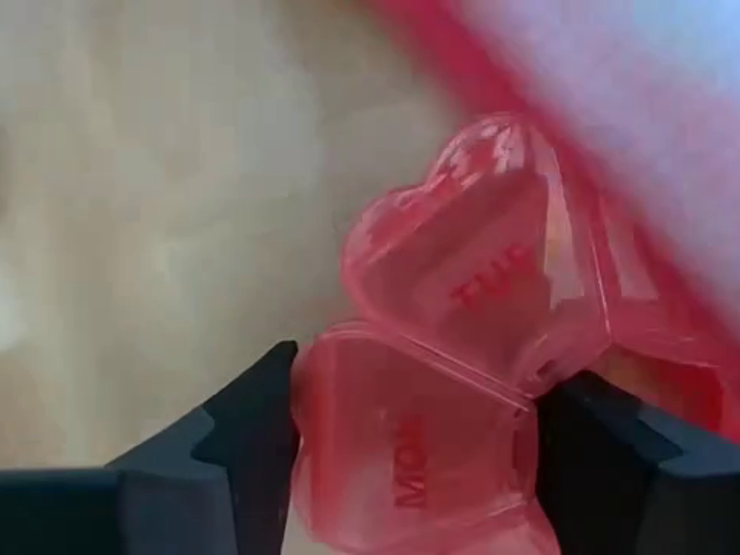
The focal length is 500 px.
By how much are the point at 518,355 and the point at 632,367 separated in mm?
30

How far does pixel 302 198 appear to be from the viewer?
118 mm

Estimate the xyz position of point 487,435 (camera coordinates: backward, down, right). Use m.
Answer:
(-0.090, 0.029, 0.021)

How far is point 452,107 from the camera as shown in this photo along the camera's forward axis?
11.1 centimetres

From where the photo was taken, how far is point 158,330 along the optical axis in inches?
4.89

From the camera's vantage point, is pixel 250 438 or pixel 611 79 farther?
pixel 611 79

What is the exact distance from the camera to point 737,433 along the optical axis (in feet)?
0.329

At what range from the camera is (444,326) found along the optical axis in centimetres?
9.5

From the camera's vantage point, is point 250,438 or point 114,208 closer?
point 250,438

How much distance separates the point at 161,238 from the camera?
0.122 m

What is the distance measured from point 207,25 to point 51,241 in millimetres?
67

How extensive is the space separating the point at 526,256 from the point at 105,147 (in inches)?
4.04

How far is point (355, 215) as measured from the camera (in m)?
0.115

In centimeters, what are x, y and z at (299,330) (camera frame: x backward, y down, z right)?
(-11.9, 1.3, -1.7)

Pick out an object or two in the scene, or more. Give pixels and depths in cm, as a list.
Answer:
- translucent pink heart-shaped pill box (409, 449): 9.3 cm

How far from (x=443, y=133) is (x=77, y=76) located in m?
0.091

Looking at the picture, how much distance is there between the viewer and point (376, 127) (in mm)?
114
